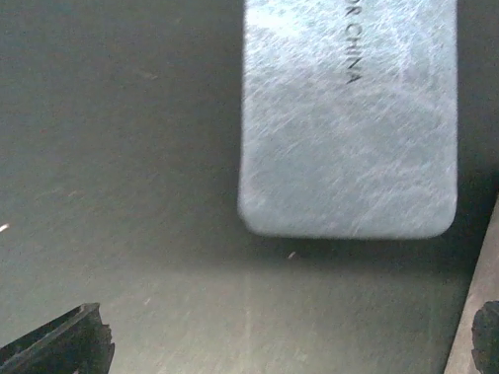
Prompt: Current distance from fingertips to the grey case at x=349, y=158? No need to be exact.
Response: ~5 centimetres

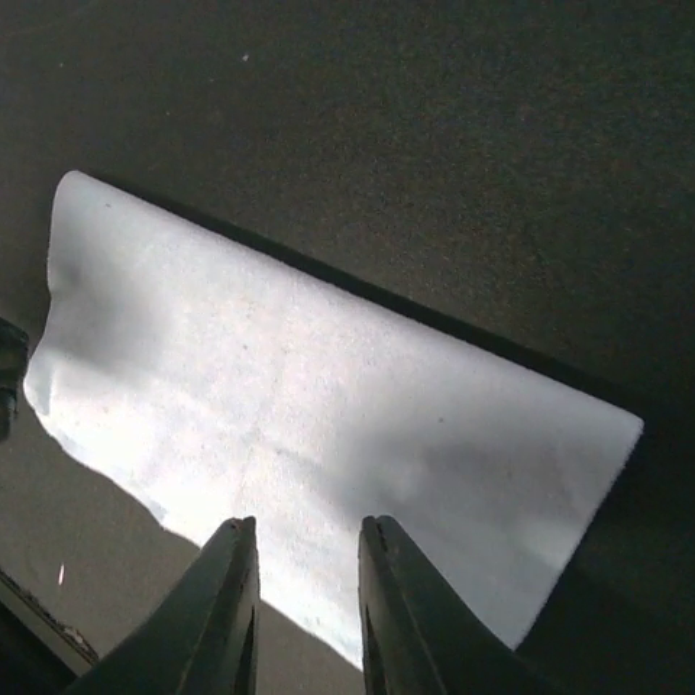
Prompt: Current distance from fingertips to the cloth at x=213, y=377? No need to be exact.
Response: ~5 centimetres

